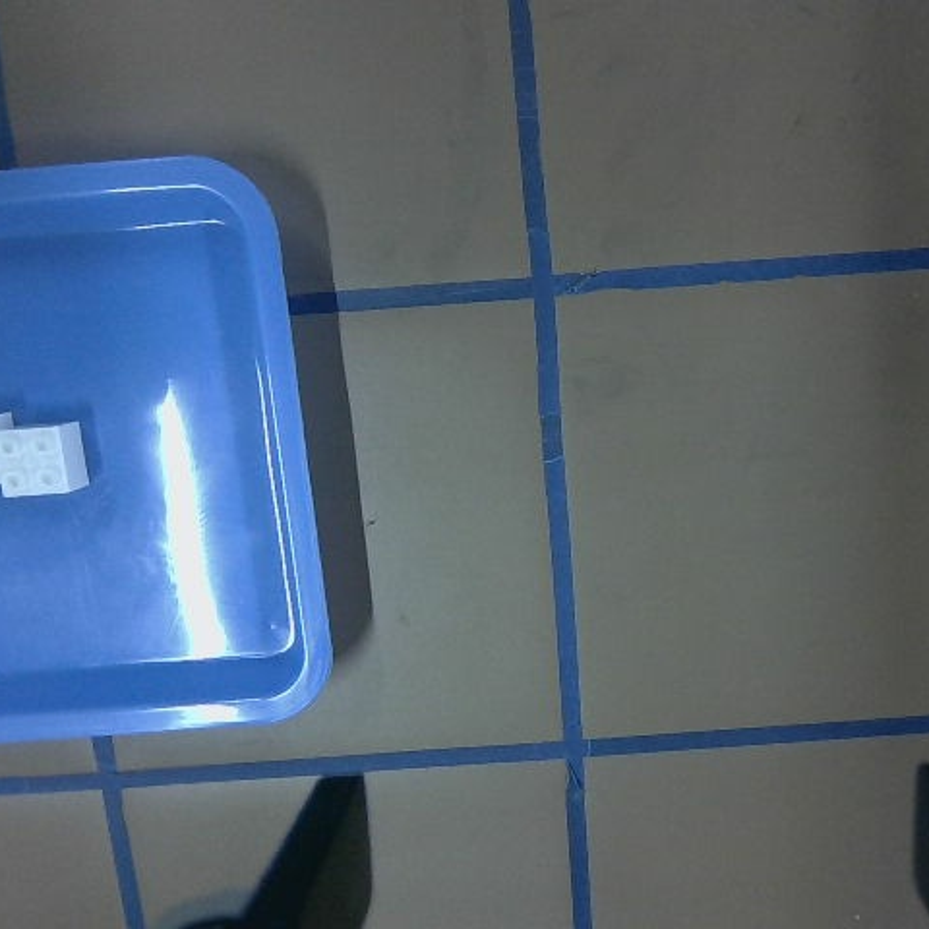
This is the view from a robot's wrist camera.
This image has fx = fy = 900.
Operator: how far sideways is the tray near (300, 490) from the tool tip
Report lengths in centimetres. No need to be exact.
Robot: 14cm to the left.
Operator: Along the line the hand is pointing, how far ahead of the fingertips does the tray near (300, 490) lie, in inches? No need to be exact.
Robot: About 10in.
